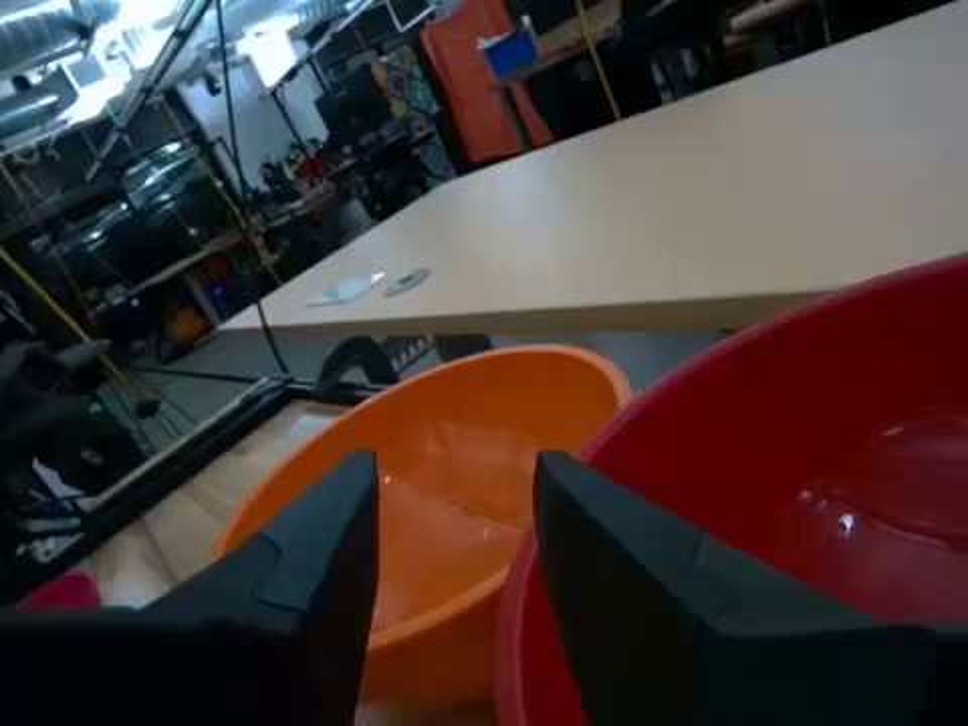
What is the forward (approach-axis) distance from the jaw tips to the orange bowl located at <456, 426> (centimetres)? 27cm
Would you say the orange bowl located at <456, 426> is left or right of the gripper? right
